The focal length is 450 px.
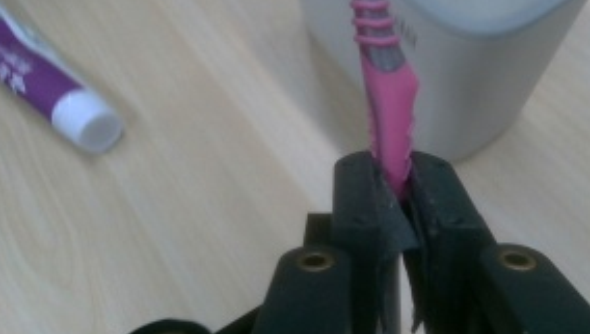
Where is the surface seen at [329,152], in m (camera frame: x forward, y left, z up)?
(0.255, -0.020, 0.008)

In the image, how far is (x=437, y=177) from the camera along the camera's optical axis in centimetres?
8.9

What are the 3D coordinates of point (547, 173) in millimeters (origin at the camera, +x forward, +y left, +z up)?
(228, -136, -3)

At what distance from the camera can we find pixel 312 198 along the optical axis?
24.7 cm

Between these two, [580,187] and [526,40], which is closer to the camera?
[526,40]

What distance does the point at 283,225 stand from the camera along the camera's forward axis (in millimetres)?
244

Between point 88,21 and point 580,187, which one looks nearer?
point 580,187

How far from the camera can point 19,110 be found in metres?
0.304

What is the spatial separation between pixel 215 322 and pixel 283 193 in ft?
0.241

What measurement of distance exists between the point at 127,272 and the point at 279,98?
0.127 meters

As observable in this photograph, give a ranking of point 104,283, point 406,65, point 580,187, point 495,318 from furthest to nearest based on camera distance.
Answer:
point 104,283 > point 580,187 > point 406,65 > point 495,318

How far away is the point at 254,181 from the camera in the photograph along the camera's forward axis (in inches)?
10.09

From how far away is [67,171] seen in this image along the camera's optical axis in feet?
0.919

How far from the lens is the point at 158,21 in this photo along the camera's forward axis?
1.035 ft

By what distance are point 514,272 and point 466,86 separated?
0.120 m

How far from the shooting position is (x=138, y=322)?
0.780ft

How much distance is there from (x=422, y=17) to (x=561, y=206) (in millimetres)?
137

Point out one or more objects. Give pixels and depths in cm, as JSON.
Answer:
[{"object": "pink handle", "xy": [389, 121], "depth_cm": 8.8}, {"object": "cup", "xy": [487, 23], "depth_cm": 13.8}]
